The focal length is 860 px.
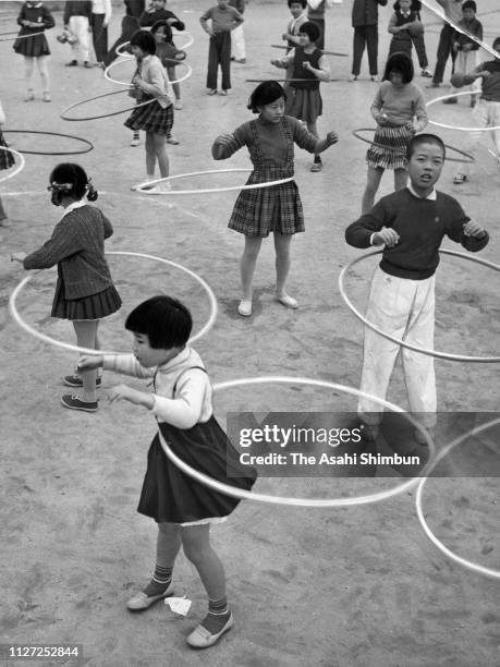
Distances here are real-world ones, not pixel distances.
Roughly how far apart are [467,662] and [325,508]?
1216mm

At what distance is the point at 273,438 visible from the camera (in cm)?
543

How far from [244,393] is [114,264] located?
243cm

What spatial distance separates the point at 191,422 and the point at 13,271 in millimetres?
4607

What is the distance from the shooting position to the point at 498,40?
381 inches

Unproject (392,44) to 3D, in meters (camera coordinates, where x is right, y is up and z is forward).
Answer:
(2.34, 4.74, 14.14)

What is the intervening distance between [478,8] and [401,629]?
2156 cm

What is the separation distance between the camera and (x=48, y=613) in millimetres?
3865

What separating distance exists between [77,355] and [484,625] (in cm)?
338

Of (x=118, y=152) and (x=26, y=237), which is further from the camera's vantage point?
(x=118, y=152)

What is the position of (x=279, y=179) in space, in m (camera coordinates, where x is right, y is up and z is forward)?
(0.22, 1.15, 6.42)

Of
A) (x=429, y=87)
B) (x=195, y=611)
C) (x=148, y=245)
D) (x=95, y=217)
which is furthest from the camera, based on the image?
(x=429, y=87)

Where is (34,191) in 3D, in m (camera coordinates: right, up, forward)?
(-2.36, 1.55, 9.43)

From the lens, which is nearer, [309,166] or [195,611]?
[195,611]

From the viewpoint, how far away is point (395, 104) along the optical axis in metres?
7.96

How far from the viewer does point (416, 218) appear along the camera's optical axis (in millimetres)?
4785

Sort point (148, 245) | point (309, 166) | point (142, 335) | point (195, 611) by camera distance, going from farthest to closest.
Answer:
point (309, 166) > point (148, 245) > point (195, 611) > point (142, 335)

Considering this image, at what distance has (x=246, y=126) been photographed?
632 cm

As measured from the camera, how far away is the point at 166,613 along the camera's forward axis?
3.92 m

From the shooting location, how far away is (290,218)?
6.55 m

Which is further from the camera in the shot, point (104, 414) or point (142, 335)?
point (104, 414)

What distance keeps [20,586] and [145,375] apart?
1.25 meters

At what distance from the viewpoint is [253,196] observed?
6.52 meters
